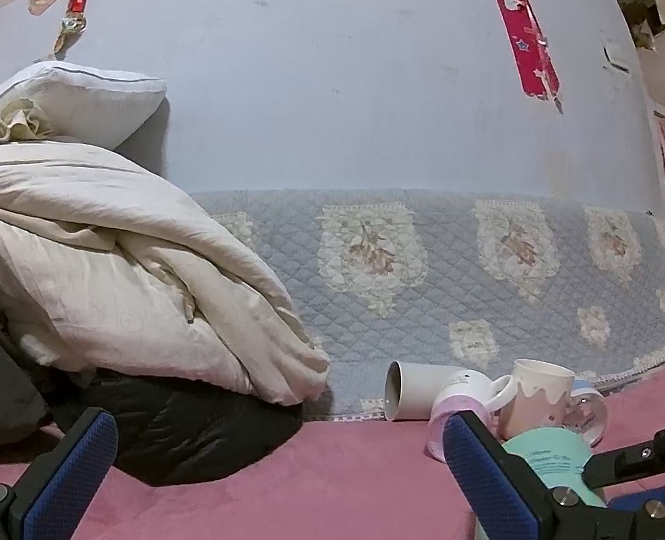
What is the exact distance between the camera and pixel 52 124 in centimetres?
38.9

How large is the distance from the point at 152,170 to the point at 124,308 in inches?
21.45

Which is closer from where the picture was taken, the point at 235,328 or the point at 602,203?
the point at 235,328

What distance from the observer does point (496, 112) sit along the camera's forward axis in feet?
2.576

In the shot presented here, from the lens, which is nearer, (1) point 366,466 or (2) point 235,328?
(1) point 366,466

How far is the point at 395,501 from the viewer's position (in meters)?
0.276

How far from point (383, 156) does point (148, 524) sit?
0.732 metres

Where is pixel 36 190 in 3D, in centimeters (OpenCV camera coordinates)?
(-27.6, -8.3, 28.3)

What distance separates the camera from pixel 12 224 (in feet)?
0.887

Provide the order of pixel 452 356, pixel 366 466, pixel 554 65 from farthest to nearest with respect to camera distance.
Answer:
pixel 554 65
pixel 452 356
pixel 366 466

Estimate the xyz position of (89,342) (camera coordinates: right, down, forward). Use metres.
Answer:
(-0.197, 0.058, 0.266)

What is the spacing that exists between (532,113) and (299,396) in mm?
829

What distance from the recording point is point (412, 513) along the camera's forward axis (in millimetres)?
256

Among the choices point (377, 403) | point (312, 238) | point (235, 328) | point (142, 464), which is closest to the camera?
point (142, 464)

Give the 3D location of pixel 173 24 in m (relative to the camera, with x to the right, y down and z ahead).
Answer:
(-0.351, -0.597, 0.730)

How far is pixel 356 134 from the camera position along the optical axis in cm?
76.2

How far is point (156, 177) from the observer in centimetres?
44.9

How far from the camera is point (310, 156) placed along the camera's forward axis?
2.480 feet

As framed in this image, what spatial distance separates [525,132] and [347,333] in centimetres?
63.2

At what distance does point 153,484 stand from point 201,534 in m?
0.098

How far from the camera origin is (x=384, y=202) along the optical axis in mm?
689

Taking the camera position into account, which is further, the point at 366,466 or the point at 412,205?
the point at 412,205

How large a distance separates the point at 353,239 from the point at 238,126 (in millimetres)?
342
